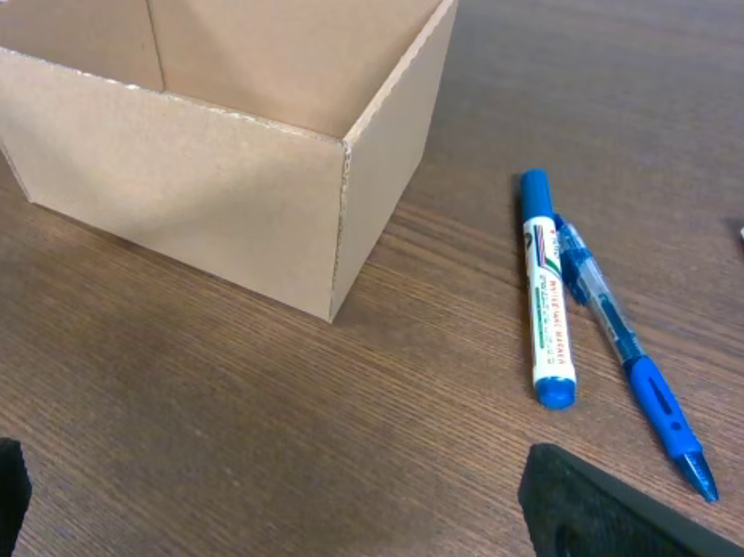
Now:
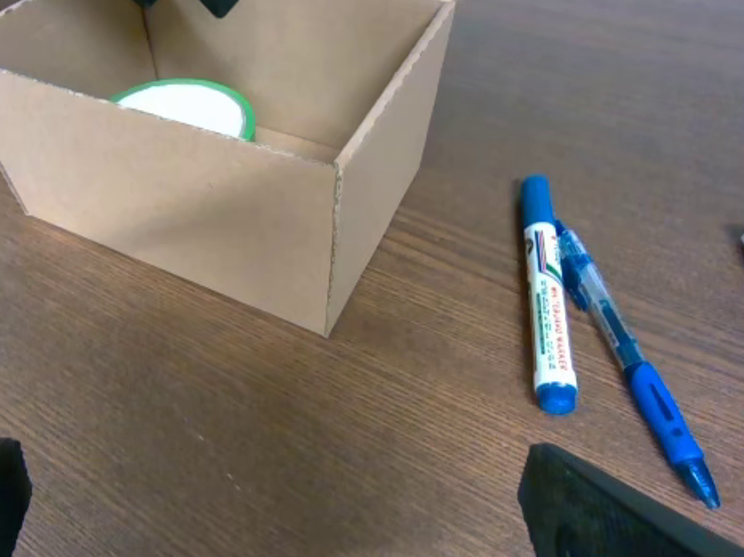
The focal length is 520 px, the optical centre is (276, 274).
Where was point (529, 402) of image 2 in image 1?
[528, 397]
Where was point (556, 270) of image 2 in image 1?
[555, 264]
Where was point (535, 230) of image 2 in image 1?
[534, 224]
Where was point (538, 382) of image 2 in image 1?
[537, 376]
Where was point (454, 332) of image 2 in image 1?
[452, 327]
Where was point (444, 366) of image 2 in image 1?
[443, 360]
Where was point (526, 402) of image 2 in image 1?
[525, 397]
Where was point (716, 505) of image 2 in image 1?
[714, 498]
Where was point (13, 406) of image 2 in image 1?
[11, 402]
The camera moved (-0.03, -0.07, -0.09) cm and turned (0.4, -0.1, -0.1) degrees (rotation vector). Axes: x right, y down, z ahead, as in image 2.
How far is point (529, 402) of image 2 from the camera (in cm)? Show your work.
Match in image 1: (528, 397)
Lens distortion: small
Corrected for the turn = (528, 397) rotated by (-0.4, 0.1, 0.1) degrees = (529, 401)
Shift in y = 401 - 402 = -1 px, too small to triangulate
Estimated depth ≈ 22.2 cm
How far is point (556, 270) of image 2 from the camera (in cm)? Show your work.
Match in image 1: (555, 264)
Lens distortion: small
Corrected for the turn = (555, 264) rotated by (-0.4, 0.1, 0.1) degrees = (556, 268)
Shift in y = 268 - 270 = -2 px, too small to triangulate
Estimated depth ≈ 24.6 cm
